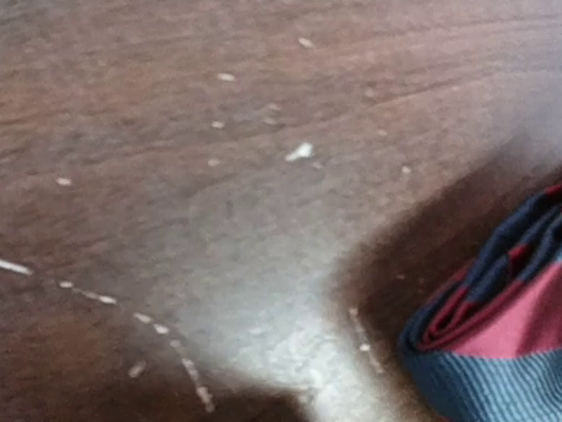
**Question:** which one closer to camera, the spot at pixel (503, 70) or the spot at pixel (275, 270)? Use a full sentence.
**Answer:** From the camera's viewpoint, the closer of the spot at pixel (503, 70) and the spot at pixel (275, 270) is the spot at pixel (275, 270).

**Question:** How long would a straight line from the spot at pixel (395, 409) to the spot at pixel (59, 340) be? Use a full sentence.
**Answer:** The distance from the spot at pixel (395, 409) to the spot at pixel (59, 340) is 7.7 cm.

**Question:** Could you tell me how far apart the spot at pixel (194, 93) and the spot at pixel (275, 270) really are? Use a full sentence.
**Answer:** Taking depth into account, the spot at pixel (194, 93) and the spot at pixel (275, 270) are 3.7 cm apart.

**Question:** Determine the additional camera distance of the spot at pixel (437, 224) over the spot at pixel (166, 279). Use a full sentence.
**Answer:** In this image, the spot at pixel (437, 224) is behind the spot at pixel (166, 279) by roughly 2.7 cm.

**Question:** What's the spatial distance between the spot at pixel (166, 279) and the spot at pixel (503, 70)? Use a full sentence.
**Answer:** The distance of the spot at pixel (166, 279) from the spot at pixel (503, 70) is about 10.6 cm.

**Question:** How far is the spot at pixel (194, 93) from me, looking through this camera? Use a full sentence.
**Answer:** In this image, the depth of the spot at pixel (194, 93) is roughly 8.7 cm.

